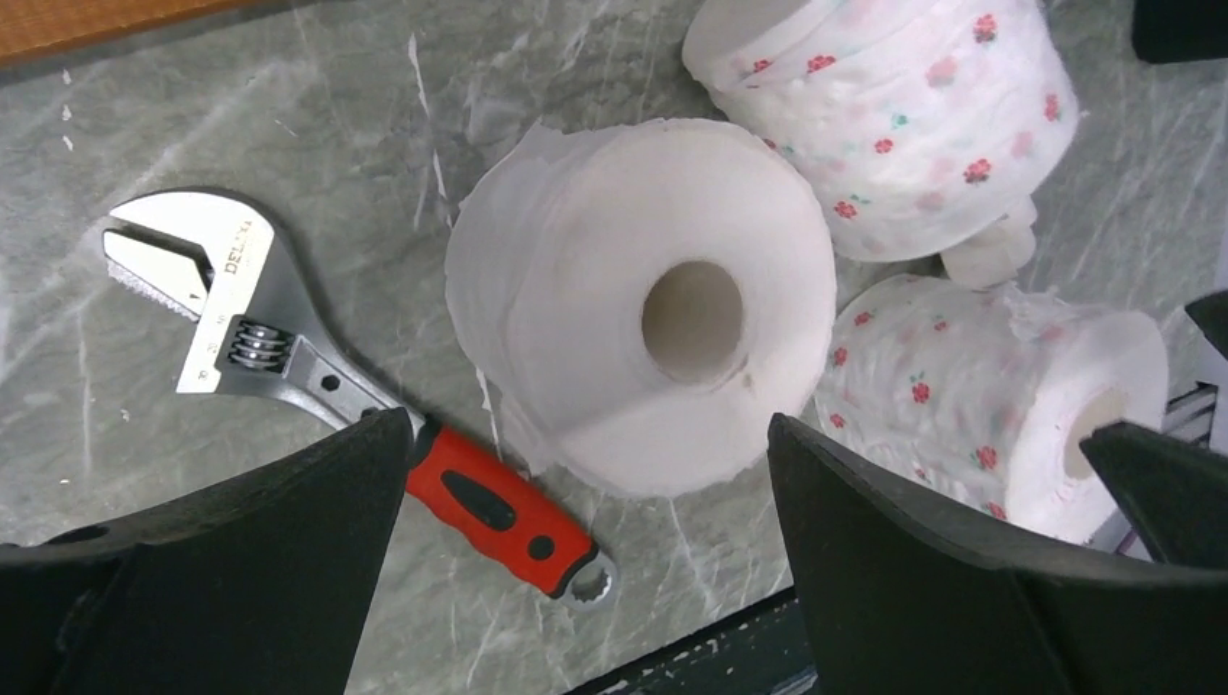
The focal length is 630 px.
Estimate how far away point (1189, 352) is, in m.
0.52
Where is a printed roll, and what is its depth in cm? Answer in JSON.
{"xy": [905, 94], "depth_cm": 20.7}
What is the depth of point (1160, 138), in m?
0.43
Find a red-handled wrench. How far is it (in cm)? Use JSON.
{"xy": [197, 252], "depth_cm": 20.4}
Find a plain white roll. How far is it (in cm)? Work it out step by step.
Location: (642, 268)
Edges: (633, 127), (650, 493)
Size in pixels = √((650 − 633)² + (493 − 127)²) = 366 px
Physical size ≈ 10.6 cm
Distance = focal length × physical size ÷ size in pixels = 630 × 10.6 ÷ 366 = 18.2 cm
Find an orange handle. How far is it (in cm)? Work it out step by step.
Location: (522, 532)
Edges: (471, 543), (519, 478)
Size in pixels = √((519 − 471)² + (543 − 478)²) = 81 px
Physical size ≈ 3.4 cm
Distance = focal length × physical size ÷ size in pixels = 630 × 3.4 ÷ 81 = 26.4 cm
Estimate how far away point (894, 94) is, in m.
0.21
